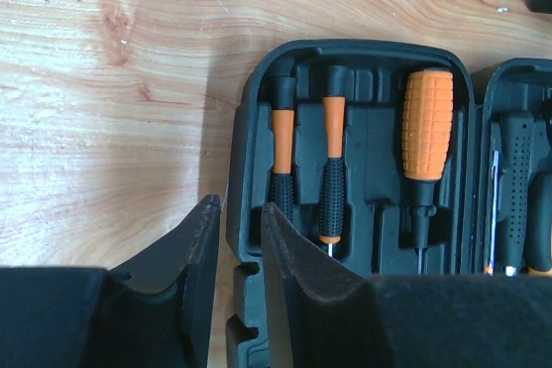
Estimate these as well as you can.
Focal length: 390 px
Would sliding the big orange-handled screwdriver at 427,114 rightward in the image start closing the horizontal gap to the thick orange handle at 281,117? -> no
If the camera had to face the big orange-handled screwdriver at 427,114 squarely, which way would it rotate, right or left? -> right
